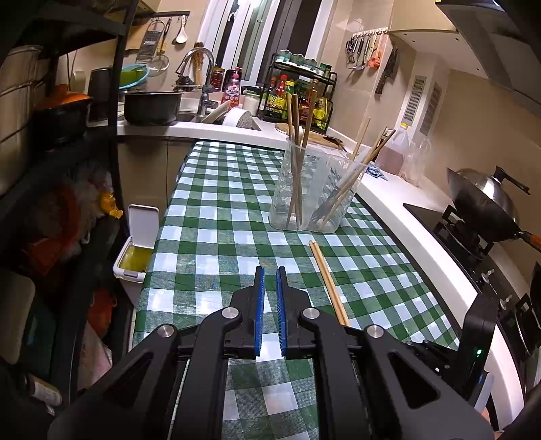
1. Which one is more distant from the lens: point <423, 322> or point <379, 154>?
point <379, 154>
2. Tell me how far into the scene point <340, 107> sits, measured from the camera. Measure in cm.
about 101.2 centimetres
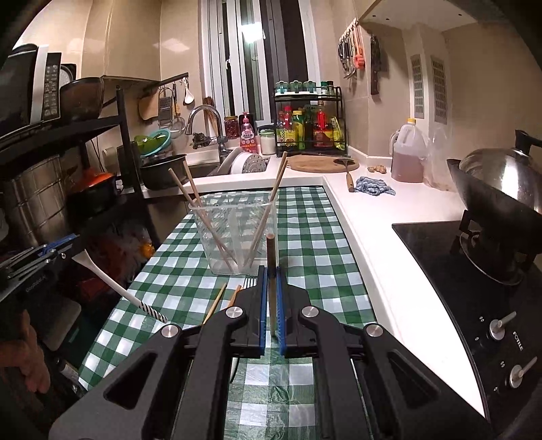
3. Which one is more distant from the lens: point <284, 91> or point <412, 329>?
point <284, 91>
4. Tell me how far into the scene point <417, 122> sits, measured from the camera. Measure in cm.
about 64.9 centimetres
